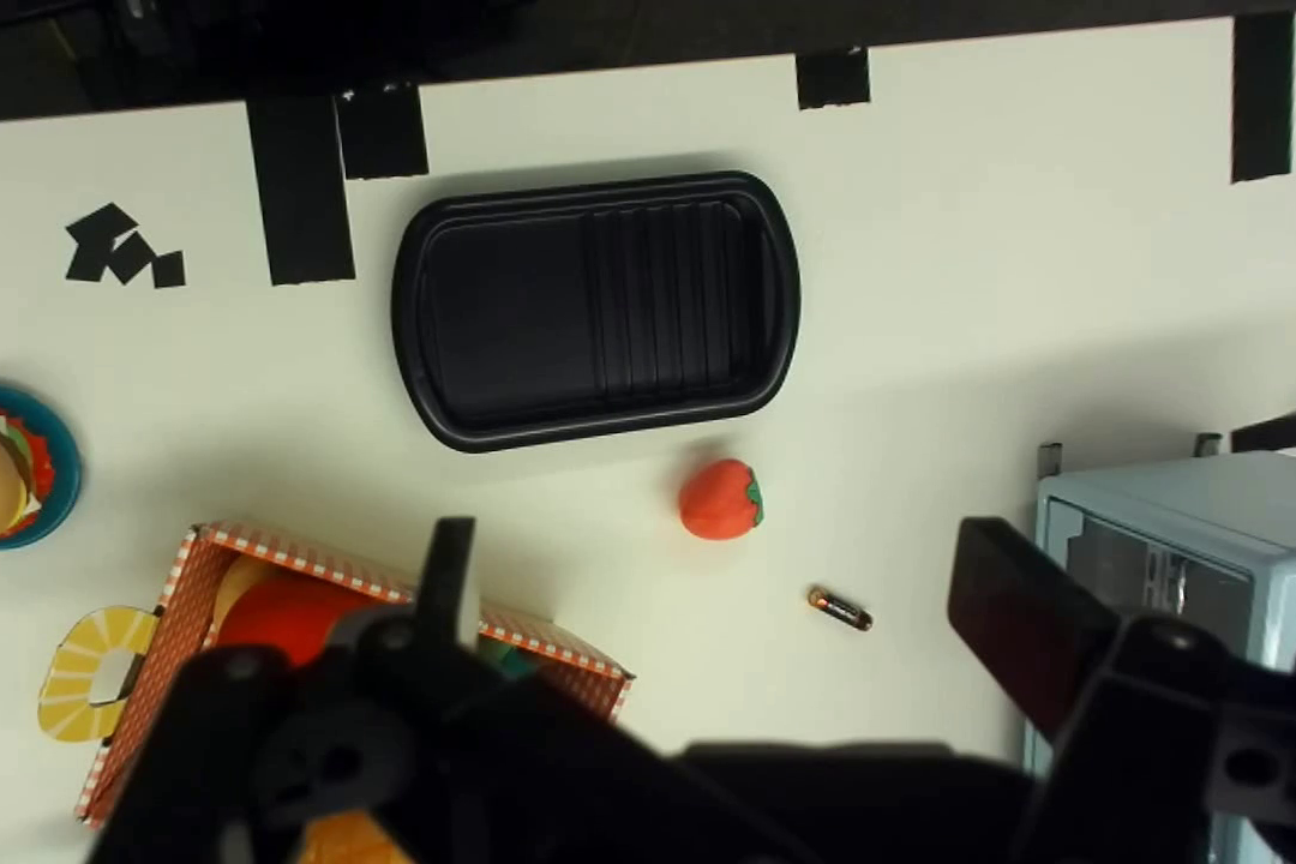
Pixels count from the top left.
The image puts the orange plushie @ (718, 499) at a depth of 22.2 inches.
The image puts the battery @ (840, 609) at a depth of 25.1 inches.
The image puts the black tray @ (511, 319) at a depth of 21.6 inches.
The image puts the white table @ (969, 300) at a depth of 23.8 inches.
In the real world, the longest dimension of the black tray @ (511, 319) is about 10.0 inches.
